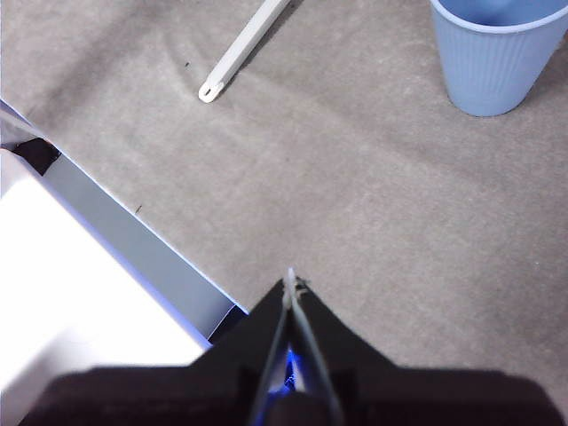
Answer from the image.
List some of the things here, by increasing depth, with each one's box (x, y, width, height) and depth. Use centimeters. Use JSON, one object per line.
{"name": "blue plastic cup", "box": [430, 0, 138, 116], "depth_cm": 22.0}
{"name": "white plastic handle", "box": [199, 0, 91, 103], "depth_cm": 38.3}

